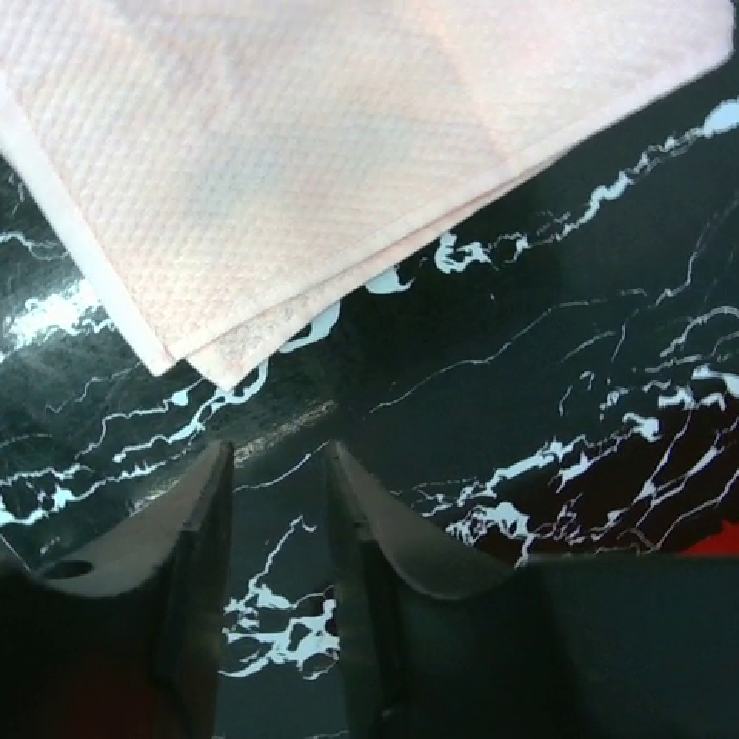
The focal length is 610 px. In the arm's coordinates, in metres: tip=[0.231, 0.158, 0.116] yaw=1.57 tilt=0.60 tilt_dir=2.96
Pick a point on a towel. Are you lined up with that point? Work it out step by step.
Towel: pixel (233, 160)
Where the gripper would land if lowered vertically: (249, 351)
Gap right in the image ≈ -0.004 m
Gap up in the image ≈ 0.075 m
Image right, in the arm's axes = (cos(yaw), sin(yaw)) = (cos(1.57), sin(1.57)) = (0.001, 1.000)
Image up, in the arm's axes = (-sin(yaw), cos(yaw)) = (-1.000, 0.001)
Move = gap right × image right + gap up × image up = -0.004 × (0.001, 1.000) + 0.075 × (-1.000, 0.001) = (-0.075, -0.004) m
Target = tip + move = (0.231, 0.158) + (-0.075, -0.004) = (0.156, 0.154) m
Distance to move = √((-0.075)² + (-0.004)²) = 0.075 m
Lined up (within 0.02 m)? 0.075 ≥ 0.02, so no
